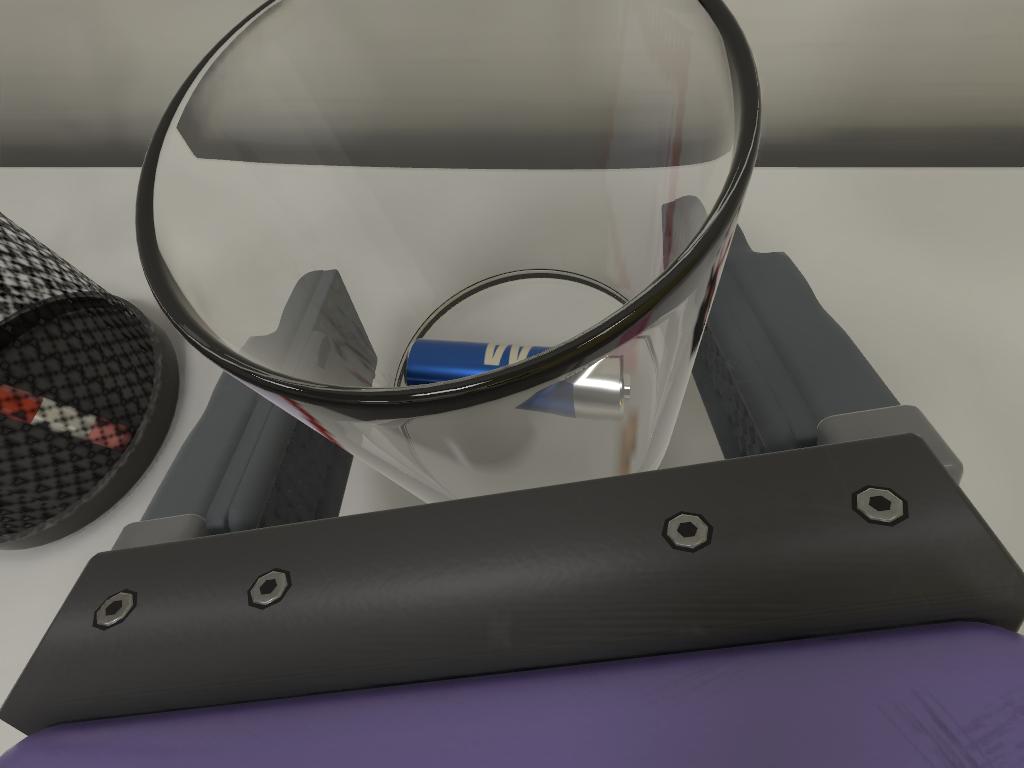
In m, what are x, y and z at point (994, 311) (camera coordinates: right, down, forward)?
(0.123, -0.018, 0.160)

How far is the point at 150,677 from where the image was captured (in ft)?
0.20

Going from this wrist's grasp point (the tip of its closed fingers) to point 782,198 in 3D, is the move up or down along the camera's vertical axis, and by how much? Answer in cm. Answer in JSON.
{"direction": "up", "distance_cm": 3.1}

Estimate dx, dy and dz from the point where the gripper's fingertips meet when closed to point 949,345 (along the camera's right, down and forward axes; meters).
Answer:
(0.111, 0.014, 0.007)

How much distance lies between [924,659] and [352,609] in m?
0.05

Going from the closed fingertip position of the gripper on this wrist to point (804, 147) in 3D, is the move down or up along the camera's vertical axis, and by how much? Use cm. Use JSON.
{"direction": "up", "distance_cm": 5.5}

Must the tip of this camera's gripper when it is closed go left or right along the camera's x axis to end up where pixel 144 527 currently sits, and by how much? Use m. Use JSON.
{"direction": "left", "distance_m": 0.051}

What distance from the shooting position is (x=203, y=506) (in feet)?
0.30

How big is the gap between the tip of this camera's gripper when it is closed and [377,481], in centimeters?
6.4

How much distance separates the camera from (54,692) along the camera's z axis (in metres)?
0.06

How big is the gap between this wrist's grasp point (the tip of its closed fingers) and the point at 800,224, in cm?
9.1

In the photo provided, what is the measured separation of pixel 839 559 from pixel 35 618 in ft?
0.66

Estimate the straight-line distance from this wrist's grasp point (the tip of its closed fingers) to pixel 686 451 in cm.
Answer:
6.1

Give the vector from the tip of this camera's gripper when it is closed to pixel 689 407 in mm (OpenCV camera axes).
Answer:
(47, 29, 12)

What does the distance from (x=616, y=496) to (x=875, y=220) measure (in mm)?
155

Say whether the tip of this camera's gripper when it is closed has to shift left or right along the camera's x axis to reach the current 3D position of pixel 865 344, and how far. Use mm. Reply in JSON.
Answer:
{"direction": "right", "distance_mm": 92}

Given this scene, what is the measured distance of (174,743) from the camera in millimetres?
54

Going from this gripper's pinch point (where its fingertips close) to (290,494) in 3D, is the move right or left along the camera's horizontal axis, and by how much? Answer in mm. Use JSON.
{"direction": "left", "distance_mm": 38}

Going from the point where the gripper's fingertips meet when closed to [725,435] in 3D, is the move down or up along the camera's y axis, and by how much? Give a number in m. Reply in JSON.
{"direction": "down", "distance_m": 0.033}

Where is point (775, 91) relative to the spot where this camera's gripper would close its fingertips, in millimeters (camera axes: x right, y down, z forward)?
(81, -66, 40)
